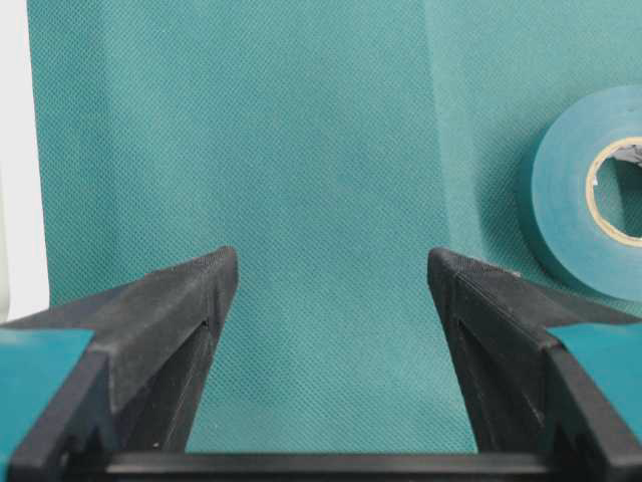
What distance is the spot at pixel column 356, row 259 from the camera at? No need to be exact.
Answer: 9 in
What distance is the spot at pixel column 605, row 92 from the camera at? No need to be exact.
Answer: 8 in
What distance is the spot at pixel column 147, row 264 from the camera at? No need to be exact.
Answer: 9 in
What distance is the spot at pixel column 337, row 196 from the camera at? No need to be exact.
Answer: 9 in
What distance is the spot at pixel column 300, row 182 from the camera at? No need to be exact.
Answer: 9 in
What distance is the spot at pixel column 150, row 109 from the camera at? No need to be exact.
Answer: 9 in
